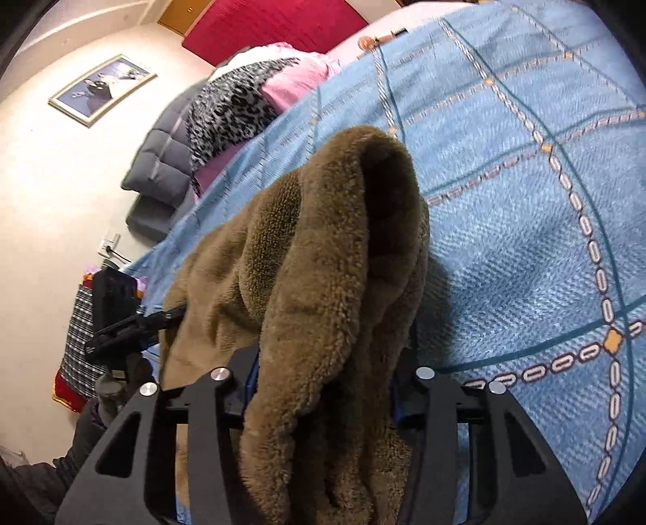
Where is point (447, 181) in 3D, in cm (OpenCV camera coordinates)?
(9.7, -6.3, 16.5)

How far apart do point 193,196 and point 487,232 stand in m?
1.510

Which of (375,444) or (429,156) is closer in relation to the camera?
(375,444)

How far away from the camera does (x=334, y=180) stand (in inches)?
2.78

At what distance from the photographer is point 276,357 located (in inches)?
2.69

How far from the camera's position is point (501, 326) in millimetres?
101

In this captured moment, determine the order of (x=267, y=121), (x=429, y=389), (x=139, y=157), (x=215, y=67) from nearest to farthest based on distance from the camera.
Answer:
1. (x=429, y=389)
2. (x=267, y=121)
3. (x=139, y=157)
4. (x=215, y=67)

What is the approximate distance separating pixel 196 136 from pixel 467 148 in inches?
43.35

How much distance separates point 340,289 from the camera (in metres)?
0.068

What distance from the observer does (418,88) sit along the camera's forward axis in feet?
0.728

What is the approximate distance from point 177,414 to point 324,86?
0.477m

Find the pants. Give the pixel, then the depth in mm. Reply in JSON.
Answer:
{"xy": [335, 250], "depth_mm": 70}

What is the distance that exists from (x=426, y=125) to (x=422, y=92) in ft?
0.200

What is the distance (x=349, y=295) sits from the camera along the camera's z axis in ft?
0.223

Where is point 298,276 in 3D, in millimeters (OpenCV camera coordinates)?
(-6, 3, 73)

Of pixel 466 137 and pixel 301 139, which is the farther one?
pixel 301 139

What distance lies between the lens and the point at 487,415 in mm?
53

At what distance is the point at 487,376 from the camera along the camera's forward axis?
0.312 feet
